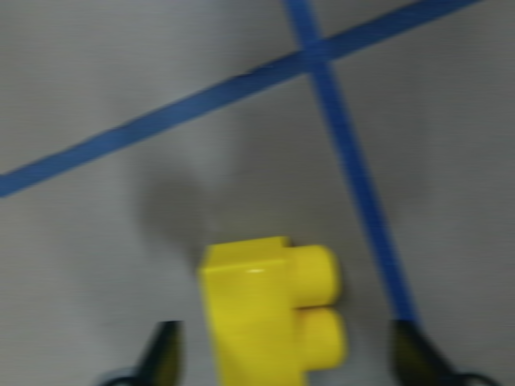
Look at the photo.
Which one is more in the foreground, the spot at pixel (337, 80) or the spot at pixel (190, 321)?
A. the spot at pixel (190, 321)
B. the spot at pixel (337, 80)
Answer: B. the spot at pixel (337, 80)
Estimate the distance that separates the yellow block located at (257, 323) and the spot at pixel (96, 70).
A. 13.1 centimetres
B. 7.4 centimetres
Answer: A. 13.1 centimetres
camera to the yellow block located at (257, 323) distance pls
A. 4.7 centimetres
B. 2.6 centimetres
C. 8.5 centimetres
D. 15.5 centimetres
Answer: D. 15.5 centimetres
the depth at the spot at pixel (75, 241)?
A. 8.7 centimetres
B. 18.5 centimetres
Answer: B. 18.5 centimetres
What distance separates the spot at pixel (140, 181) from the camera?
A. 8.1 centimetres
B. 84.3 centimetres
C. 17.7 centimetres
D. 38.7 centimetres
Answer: C. 17.7 centimetres
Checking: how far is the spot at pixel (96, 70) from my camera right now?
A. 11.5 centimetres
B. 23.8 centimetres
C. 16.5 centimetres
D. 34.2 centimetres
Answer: C. 16.5 centimetres
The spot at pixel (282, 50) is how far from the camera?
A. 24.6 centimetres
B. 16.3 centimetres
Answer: B. 16.3 centimetres
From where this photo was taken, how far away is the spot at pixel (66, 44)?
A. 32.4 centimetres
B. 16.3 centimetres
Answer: B. 16.3 centimetres
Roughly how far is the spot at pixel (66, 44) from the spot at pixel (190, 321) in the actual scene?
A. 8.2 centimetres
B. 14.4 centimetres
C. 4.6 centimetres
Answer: B. 14.4 centimetres
